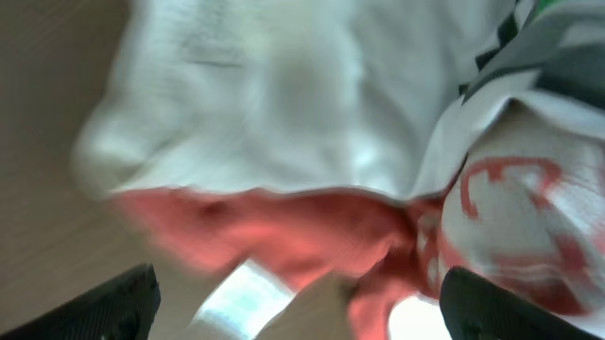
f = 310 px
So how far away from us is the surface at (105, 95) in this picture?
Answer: Around 176 mm
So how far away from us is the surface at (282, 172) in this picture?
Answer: Around 139 mm
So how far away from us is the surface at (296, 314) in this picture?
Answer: Around 181 mm
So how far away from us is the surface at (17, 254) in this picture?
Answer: Around 195 mm
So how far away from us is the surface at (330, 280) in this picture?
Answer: Around 176 mm
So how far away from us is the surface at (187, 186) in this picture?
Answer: Around 148 mm
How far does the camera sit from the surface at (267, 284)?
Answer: Around 156 mm
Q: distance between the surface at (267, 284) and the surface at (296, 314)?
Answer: Around 39 mm
